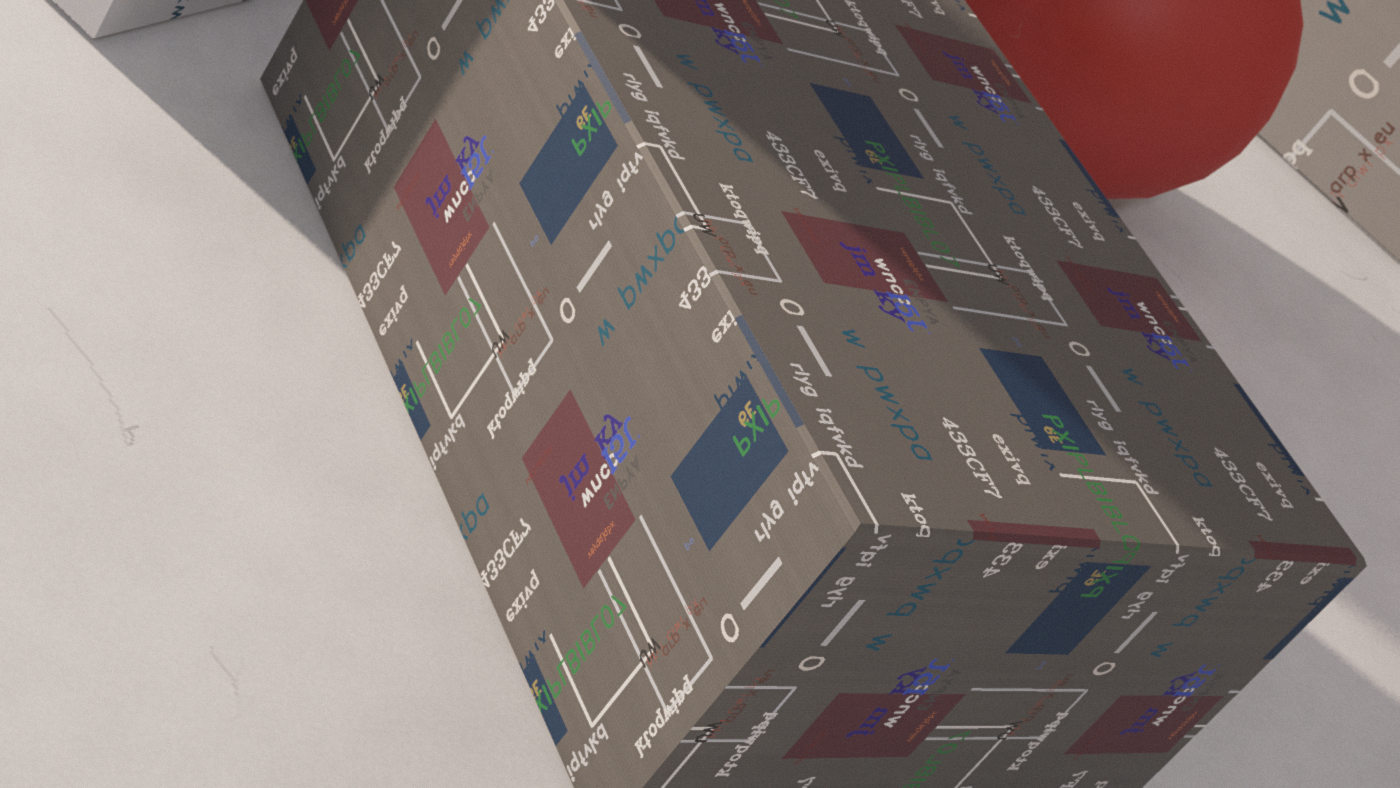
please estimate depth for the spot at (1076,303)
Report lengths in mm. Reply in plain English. The z-distance from the camera to the spot at (1076,303) is 366 mm.
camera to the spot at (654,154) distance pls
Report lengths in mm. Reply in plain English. The image puts the spot at (654,154) at a depth of 329 mm.
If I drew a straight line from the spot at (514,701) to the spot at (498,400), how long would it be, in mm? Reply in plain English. Going straight from the spot at (514,701) to the spot at (498,400) covers 44 mm.
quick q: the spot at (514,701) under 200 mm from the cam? Nope.
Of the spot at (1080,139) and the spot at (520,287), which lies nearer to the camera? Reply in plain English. In the comparison between the spot at (1080,139) and the spot at (520,287), the closer to the camera is the spot at (520,287).
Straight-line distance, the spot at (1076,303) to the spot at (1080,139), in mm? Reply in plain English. The Euclidean distance from the spot at (1076,303) to the spot at (1080,139) measures 162 mm.
